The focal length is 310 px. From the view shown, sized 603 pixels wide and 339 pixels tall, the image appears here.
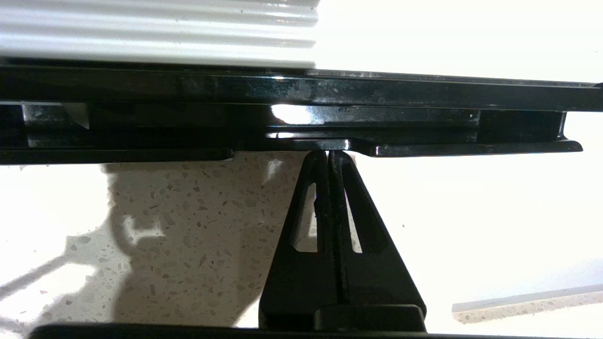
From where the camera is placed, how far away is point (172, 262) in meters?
0.153

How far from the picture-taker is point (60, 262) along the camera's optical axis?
14.2 centimetres

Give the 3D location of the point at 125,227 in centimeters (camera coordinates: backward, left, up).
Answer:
(-14.5, 8.3, -2.5)

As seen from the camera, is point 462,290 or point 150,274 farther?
point 462,290

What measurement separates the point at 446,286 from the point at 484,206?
2.26 inches

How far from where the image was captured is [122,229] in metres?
0.145

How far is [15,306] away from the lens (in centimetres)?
14.4

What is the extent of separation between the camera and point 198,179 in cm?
14.6

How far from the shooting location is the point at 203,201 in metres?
0.149

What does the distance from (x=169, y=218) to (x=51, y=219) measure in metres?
0.050

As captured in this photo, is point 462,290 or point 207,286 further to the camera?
point 462,290

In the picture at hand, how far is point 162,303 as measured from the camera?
15.7 centimetres

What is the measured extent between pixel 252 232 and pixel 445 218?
120 millimetres

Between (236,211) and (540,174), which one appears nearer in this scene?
(236,211)

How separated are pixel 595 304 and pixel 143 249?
0.308m

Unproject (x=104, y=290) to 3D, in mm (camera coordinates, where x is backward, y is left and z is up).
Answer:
(-150, 97, -58)

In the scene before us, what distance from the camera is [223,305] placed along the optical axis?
6.44 inches

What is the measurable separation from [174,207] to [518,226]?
218 millimetres

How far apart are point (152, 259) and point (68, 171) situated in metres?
0.055

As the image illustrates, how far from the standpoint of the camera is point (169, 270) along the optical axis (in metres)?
0.153

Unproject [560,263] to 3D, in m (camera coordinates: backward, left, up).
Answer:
(-0.223, -0.192, -0.067)
